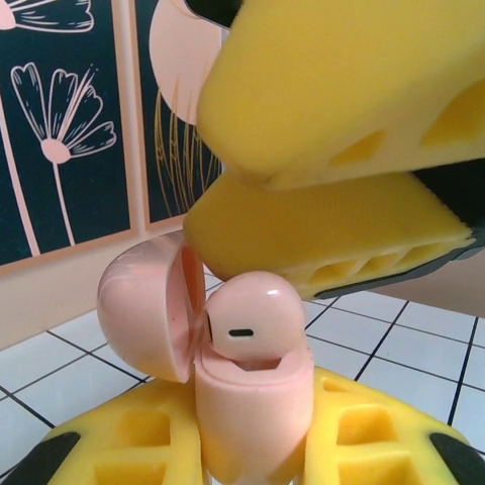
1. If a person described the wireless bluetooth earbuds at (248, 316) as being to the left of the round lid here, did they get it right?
no
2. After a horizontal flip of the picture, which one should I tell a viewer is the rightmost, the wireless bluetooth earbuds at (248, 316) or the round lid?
the round lid
